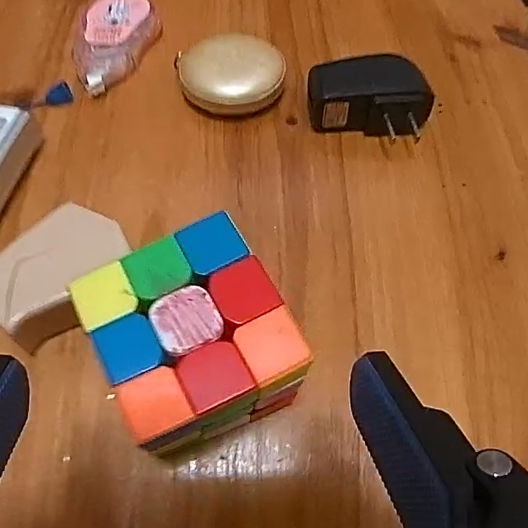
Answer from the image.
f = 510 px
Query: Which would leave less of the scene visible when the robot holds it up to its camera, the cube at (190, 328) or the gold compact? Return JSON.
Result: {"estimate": "the gold compact"}
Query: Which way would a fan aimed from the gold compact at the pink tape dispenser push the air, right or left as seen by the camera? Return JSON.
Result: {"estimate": "left"}
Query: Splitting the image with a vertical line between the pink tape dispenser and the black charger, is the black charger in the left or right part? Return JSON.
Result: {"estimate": "right"}
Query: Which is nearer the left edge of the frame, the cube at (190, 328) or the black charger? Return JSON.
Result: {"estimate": "the cube"}
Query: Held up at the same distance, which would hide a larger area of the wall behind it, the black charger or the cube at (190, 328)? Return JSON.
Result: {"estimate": "the black charger"}
